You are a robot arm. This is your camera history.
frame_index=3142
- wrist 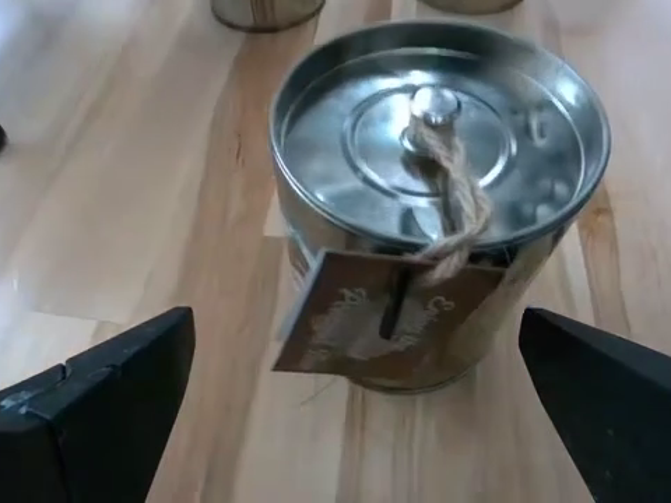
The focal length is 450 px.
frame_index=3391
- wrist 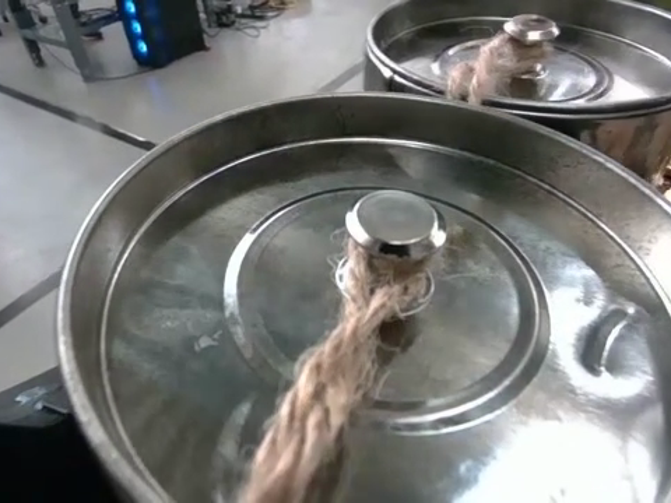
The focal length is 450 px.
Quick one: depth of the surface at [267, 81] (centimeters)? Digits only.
266.1

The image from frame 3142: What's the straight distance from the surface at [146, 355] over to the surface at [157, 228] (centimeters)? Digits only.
12.8

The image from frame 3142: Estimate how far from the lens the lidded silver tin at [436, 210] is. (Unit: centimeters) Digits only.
9.3

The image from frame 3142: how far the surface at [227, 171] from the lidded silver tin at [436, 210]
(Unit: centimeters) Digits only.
14.4

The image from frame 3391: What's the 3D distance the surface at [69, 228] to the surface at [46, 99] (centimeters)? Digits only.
134.3

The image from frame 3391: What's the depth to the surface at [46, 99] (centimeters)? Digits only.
258.3

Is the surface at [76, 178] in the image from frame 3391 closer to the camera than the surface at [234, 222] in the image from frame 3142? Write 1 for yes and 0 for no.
0

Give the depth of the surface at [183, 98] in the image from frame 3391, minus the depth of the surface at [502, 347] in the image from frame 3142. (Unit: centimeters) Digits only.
236.5

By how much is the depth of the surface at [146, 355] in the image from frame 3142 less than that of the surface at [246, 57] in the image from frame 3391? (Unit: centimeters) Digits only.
283.6

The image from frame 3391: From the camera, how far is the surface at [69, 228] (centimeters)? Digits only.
173.1

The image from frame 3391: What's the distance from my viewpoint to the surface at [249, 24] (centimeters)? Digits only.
336.8

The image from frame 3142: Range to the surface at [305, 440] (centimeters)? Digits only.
14.9

